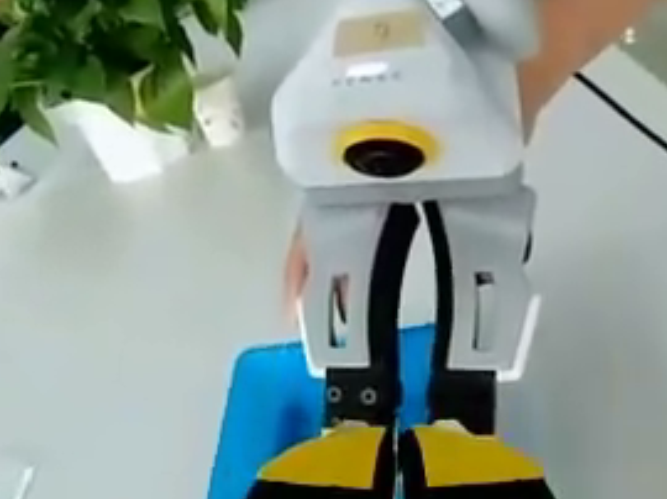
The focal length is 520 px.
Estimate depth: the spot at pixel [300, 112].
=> 13.4 centimeters
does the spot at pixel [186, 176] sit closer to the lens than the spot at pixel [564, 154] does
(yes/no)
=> no
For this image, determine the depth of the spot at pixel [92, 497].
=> 27.0 centimeters
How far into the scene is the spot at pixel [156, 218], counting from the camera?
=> 51.7 centimeters
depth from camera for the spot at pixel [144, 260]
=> 46.0 centimeters
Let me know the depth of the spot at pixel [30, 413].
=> 33.6 centimeters
